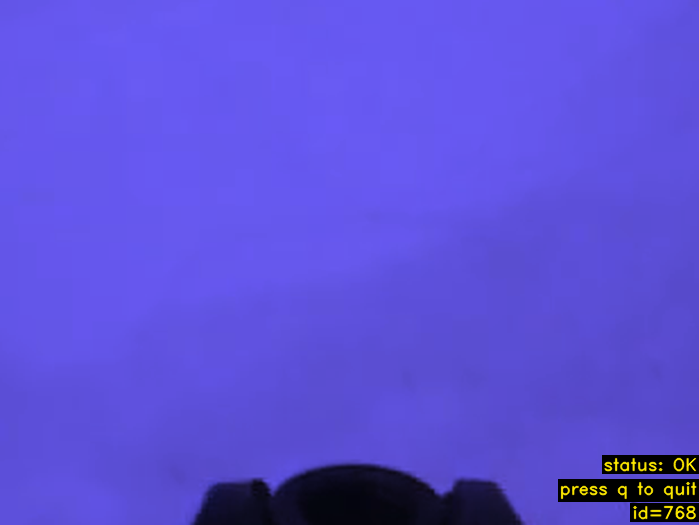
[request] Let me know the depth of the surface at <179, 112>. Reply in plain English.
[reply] I'd say 48.3 centimeters.
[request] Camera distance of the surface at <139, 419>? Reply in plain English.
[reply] I'd estimate 37.0 centimeters.
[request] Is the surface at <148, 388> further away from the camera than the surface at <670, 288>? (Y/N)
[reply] Y
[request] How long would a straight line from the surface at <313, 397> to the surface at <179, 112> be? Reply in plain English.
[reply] About 18.4 centimeters, straight-line.
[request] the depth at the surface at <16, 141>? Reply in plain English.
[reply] I'd estimate 51.8 centimeters.
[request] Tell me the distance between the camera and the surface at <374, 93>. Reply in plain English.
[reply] It's about 44.0 centimeters away.
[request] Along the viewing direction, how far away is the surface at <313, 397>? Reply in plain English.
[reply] Its depth is about 34.8 centimeters.
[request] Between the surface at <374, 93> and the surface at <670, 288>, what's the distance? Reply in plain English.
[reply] Straight line: 16.1 centimeters.
